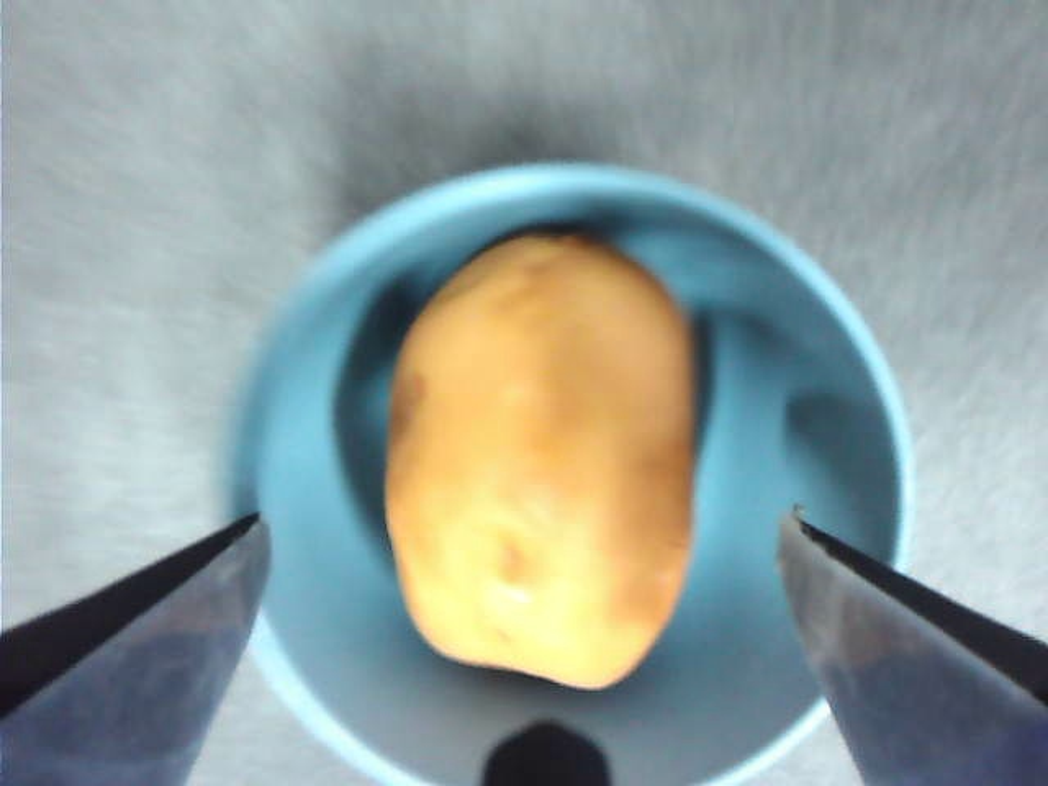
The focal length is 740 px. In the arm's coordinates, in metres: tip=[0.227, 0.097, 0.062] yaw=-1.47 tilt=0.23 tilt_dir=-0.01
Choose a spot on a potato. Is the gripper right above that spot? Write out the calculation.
Potato: pixel (541, 451)
Spot straight below the gripper: (536, 528)
Error right in the image ≈ 0.000 m
Error up in the image ≈ 0.014 m
Image right, in the arm's axes = (cos(yaw), sin(yaw)) = (cos(-1.47), sin(-1.47)) = (0.101, -0.995)
Image up, in the arm's axes = (-sin(yaw), cos(yaw)) = (0.995, 0.101)
Move = error right × image right + error up × image up = 0.000 × (0.101, -0.995) + 0.014 × (0.995, 0.101) = (0.014, 0.001) m
Target = tip + move = (0.227, 0.097) + (0.014, 0.001) = (0.241, 0.098) m
Distance to move = √(0.014² + 0.001²) = 0.014 m
Lined up (within 0.02 m)? 0.014 < 0.02, so yes
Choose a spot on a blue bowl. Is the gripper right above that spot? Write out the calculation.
Blue bowl: pixel (819, 426)
Spot straight below the gripper: (536, 528)
Error right in the image ≈ 0.058 m
Error up in the image ≈ 0.017 m
Image right, in the arm's axes = (cos(yaw), sin(yaw)) = (cos(-1.47), sin(-1.47)) = (0.101, -0.995)
Image up, in the arm's axes = (-sin(yaw), cos(yaw)) = (0.995, 0.101)
Move = error right × image right + error up × image up = 0.058 × (0.101, -0.995) + 0.017 × (0.995, 0.101) = (0.023, -0.056) m
Target = tip + move = (0.227, 0.097) + (0.023, -0.056) = (0.250, 0.041) m
Distance to move = √(0.023² + (-0.056)²) = 0.061 m
Lined up (within 0.02 m)? 0.061 ≥ 0.02, so no
